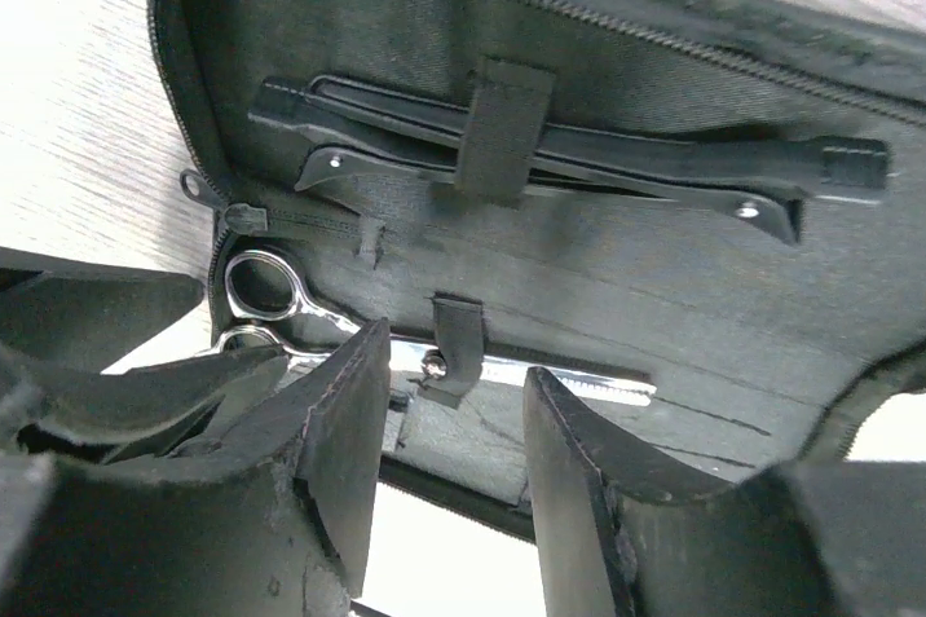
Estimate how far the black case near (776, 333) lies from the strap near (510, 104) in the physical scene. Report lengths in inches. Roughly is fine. Approximately 4 inches.
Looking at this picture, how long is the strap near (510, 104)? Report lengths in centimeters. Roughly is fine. Approximately 3 centimeters.
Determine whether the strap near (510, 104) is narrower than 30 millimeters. Yes.
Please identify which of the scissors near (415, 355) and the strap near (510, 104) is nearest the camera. The strap.
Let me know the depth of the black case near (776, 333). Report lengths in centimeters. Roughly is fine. Approximately 17 centimeters.
